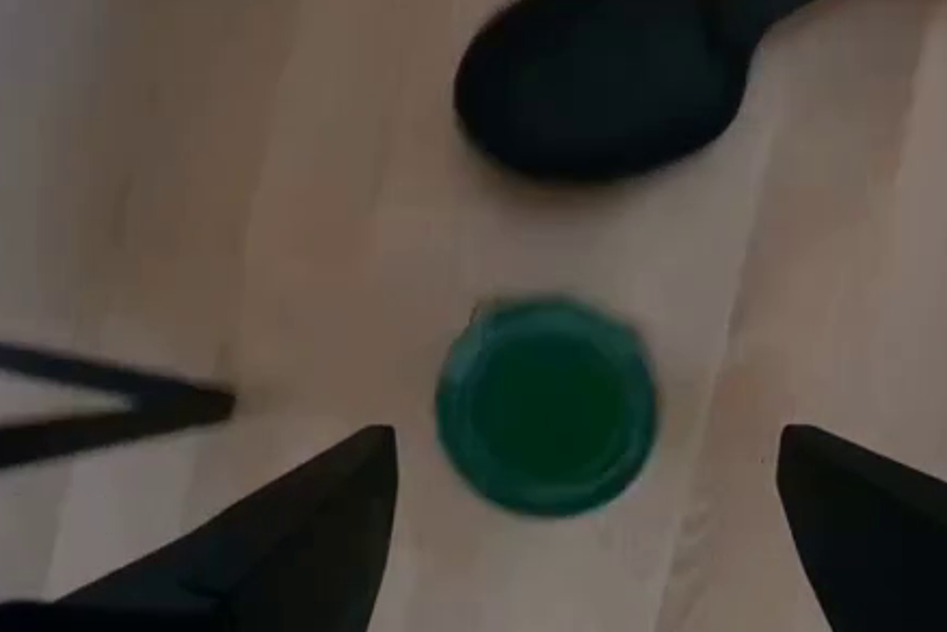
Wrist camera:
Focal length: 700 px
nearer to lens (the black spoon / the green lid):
The green lid.
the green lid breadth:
42 mm.
